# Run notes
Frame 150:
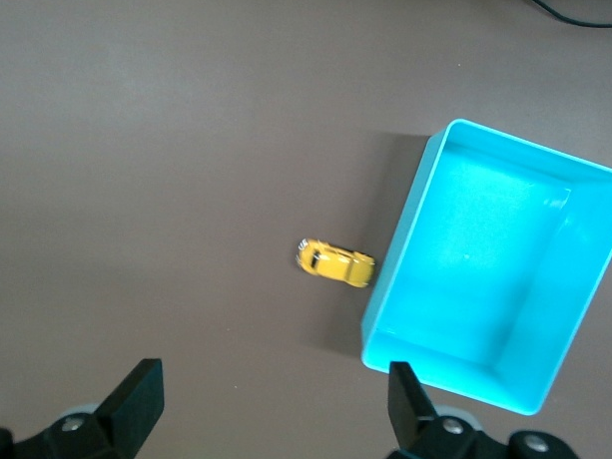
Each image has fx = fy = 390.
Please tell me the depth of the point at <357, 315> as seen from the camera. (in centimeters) Its depth is about 58.2 centimetres.
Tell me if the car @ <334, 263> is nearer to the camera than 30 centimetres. nope
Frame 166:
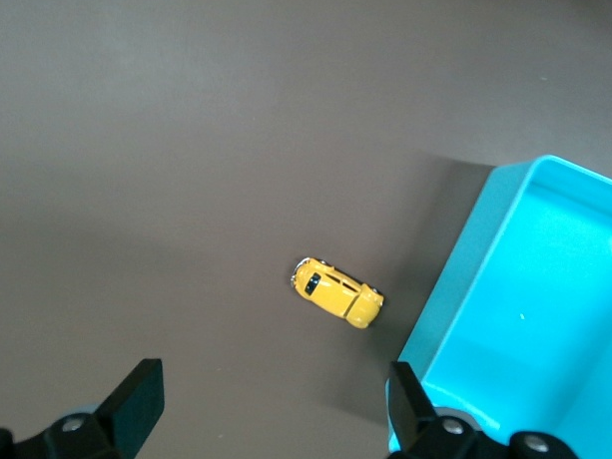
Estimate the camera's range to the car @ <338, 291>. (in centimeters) It's roughly 42.2 centimetres from the lens.
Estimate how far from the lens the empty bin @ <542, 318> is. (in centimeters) The empty bin @ <542, 318> sits about 44.6 centimetres away.
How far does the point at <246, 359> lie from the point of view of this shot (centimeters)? The point at <246, 359> sits about 47.7 centimetres away.
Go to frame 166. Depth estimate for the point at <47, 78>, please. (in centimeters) The camera is 42.5 centimetres from the point at <47, 78>.
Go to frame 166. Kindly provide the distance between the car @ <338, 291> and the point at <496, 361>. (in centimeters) Roughly 21.6 centimetres in a straight line.
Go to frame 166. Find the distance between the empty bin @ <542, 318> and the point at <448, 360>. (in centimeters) 11.8 centimetres
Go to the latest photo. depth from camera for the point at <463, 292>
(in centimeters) I'd estimate 34.0 centimetres.
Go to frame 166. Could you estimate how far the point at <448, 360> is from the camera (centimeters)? Depth: 46.2 centimetres.
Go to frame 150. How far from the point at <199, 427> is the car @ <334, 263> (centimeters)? About 35.5 centimetres.
